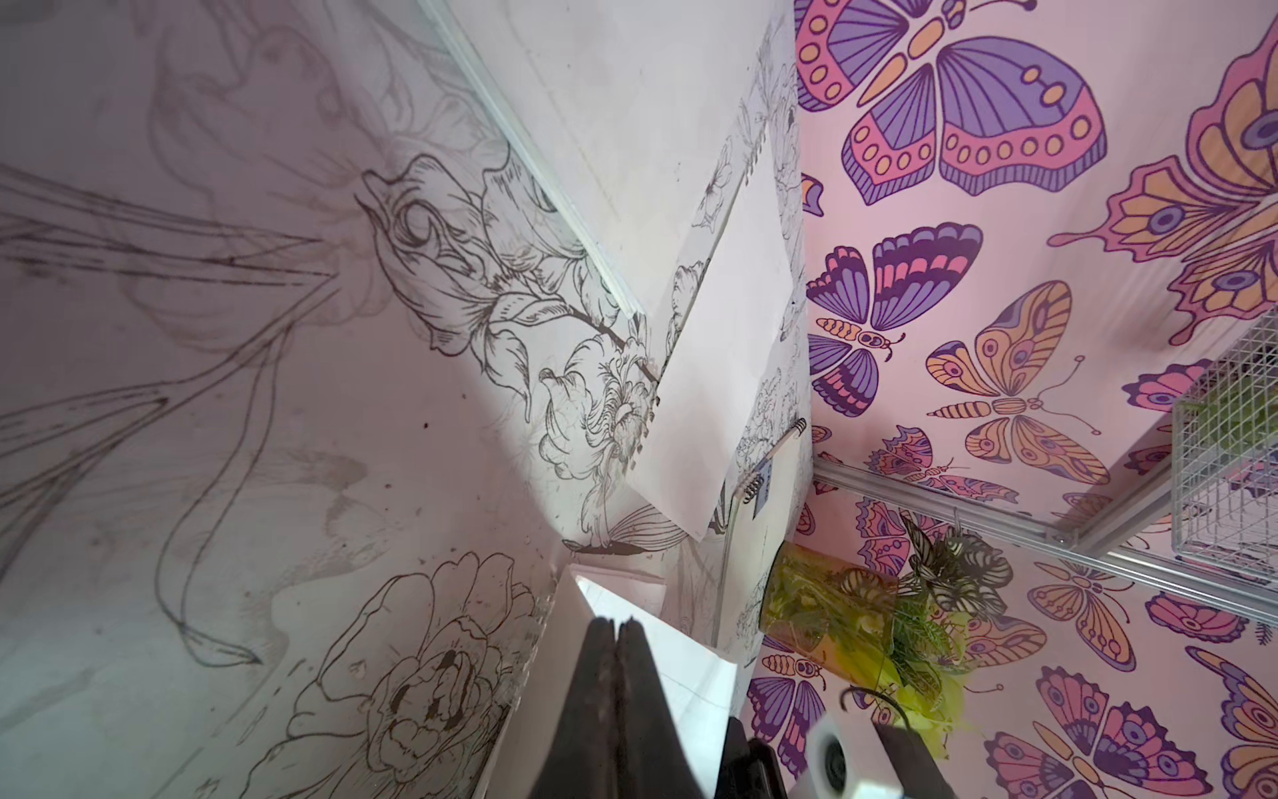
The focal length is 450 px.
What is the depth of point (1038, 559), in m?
0.723
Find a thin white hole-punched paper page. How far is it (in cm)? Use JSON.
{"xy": [712, 375], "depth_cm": 32.5}
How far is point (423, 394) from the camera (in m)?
0.136
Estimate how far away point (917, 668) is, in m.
0.587
